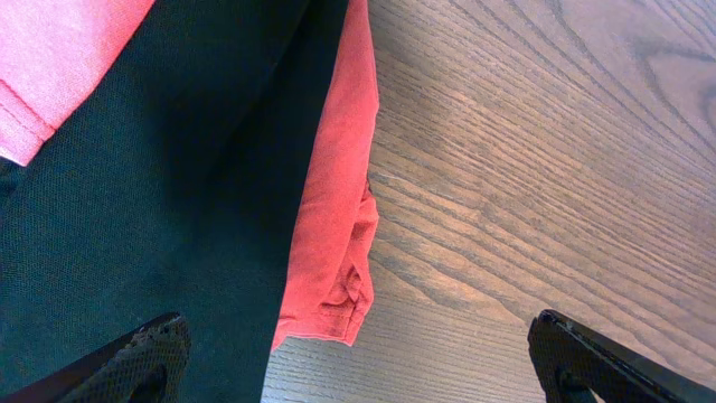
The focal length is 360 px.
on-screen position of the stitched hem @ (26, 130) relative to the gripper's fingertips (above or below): above
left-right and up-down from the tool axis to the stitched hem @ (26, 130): 12.9 cm left and 3.6 cm up
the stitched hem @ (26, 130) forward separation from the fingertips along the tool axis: 6.6 cm
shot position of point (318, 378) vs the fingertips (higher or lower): lower
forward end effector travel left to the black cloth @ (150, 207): 7.3 cm
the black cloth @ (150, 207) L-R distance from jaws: 9.3 cm left
